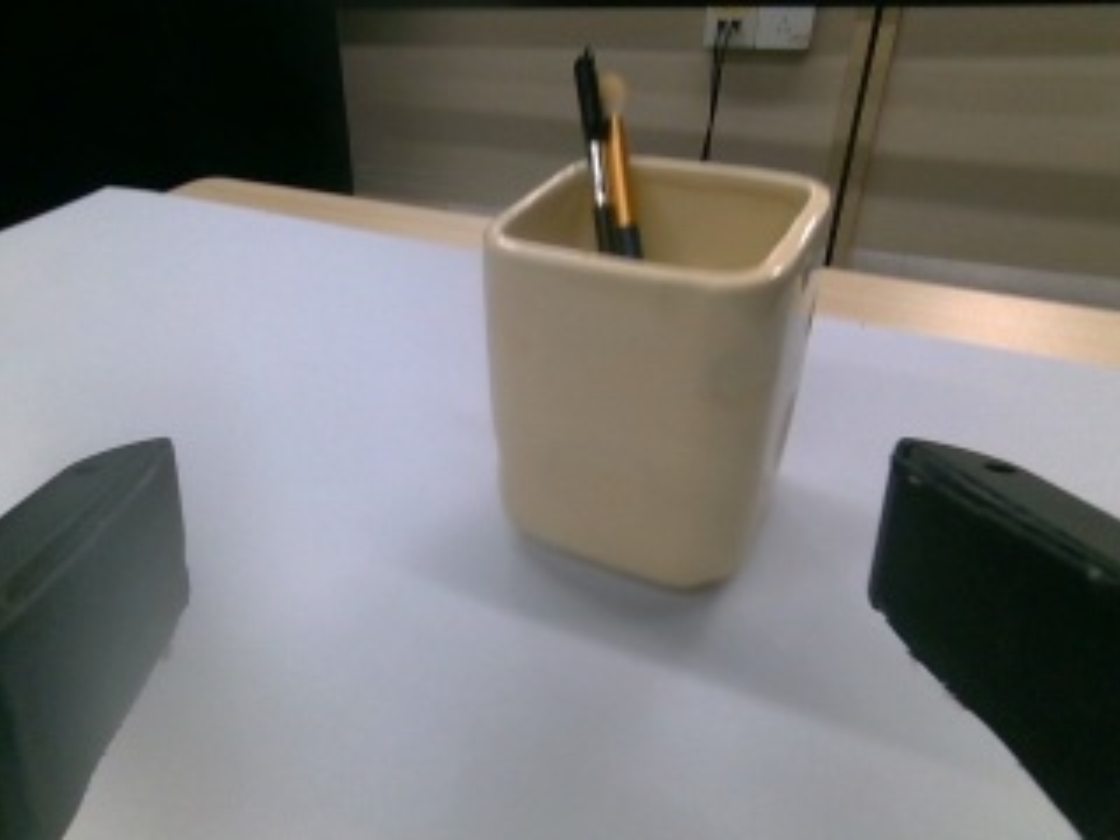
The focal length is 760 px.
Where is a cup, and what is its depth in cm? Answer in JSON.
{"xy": [645, 348], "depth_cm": 19.0}
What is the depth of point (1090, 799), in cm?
6.7
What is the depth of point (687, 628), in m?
0.230
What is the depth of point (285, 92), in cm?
126.3
